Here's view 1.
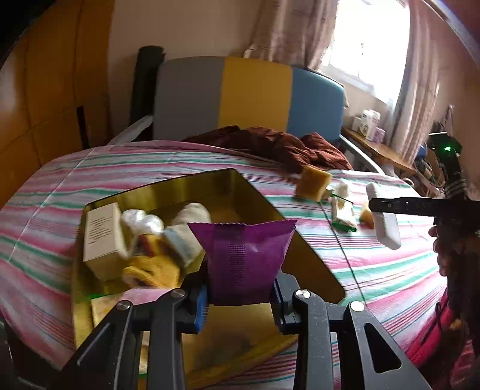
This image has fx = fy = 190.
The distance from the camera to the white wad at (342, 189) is 36.4 centimetres.
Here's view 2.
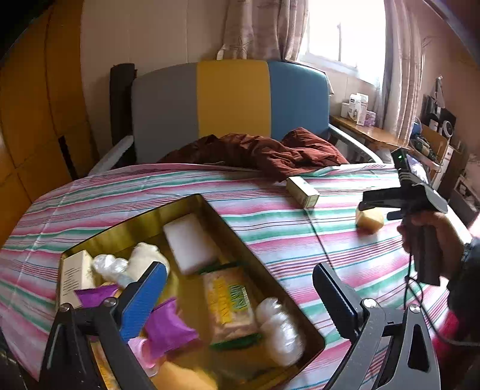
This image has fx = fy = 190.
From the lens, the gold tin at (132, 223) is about 25.7 centimetres away.
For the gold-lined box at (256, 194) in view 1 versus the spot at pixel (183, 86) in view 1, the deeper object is the spot at pixel (183, 86) in view 1.
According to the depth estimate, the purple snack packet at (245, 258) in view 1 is 8.1 centimetres from the camera.
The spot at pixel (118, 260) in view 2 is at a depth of 22.1 centimetres.
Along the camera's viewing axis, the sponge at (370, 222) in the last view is 29.0 centimetres out.
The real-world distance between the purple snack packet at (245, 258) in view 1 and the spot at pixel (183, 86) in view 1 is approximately 104.5 centimetres.
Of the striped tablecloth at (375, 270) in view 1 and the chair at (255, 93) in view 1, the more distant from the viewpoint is the chair.
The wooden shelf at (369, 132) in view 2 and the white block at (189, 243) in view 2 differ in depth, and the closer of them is the white block.
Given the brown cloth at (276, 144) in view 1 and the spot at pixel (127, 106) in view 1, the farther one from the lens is the spot at pixel (127, 106) in view 1.
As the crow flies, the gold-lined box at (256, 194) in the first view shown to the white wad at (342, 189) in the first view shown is 21.9 centimetres.
